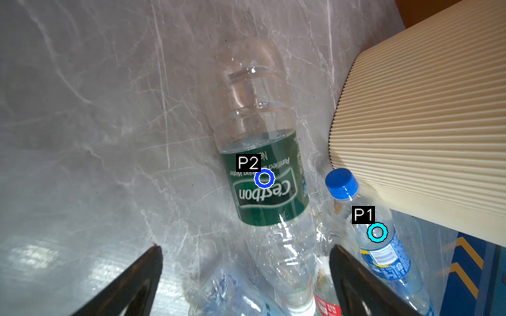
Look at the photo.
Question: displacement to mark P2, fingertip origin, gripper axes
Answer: 1.3 cm right, 1.9 cm up, 4.2 cm forward

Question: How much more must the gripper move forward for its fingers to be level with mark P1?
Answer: roughly 8.7 cm

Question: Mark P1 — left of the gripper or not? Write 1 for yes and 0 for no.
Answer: 0

